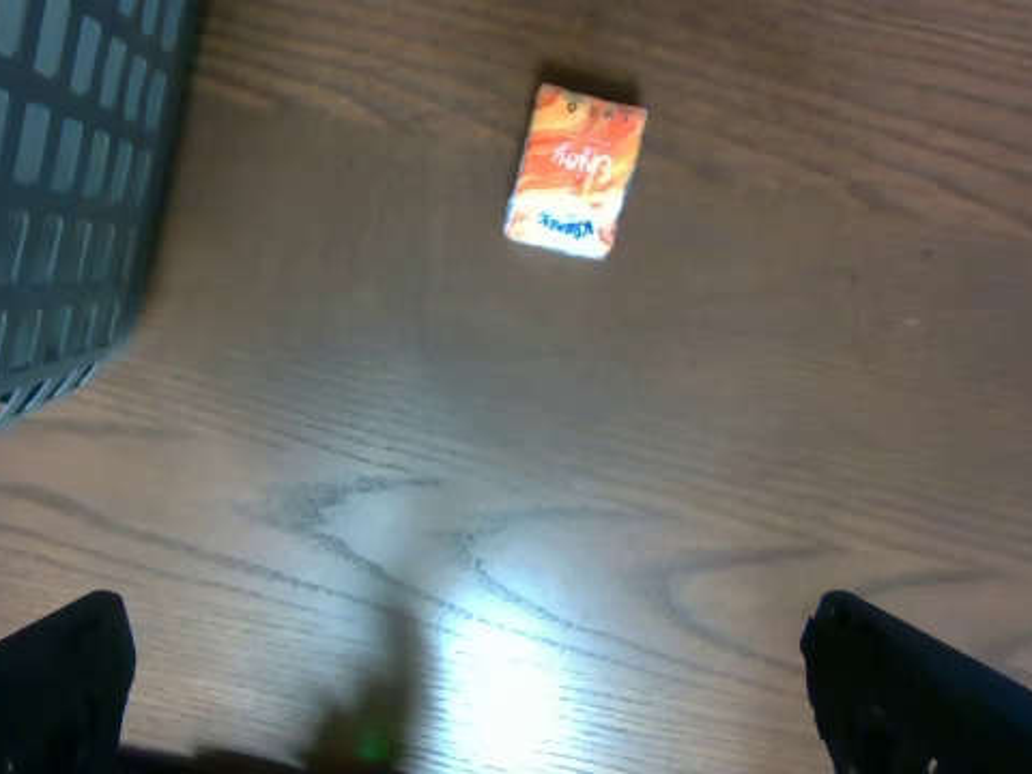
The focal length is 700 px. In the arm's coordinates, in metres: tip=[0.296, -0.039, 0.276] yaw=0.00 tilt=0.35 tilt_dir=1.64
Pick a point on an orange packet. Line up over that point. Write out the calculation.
Orange packet: pixel (581, 147)
Where the gripper would land: (473, 393)
Gap right in the picture: about 0.051 m
Gap up in the picture: about 0.123 m
Picture right, in the arm's axes = (cos(yaw), sin(yaw)) = (cos(0.00), sin(0.00)) = (1.000, 0.000)
Picture up, in the arm's axes = (-sin(yaw), cos(yaw)) = (0.000, 1.000)
Move = gap right * picture right + gap up * picture up = 0.051 * (1.000, 0.000) + 0.123 * (0.000, 1.000) = (0.051, 0.123) m
Target = tip + move = (0.296, -0.039) + (0.051, 0.123) = (0.347, 0.084) m
Length of the move = sqrt(0.051^2 + 0.123^2) = 0.133 m
Already lined up (within 0.02 m)? 0.133 >= 0.02, so no
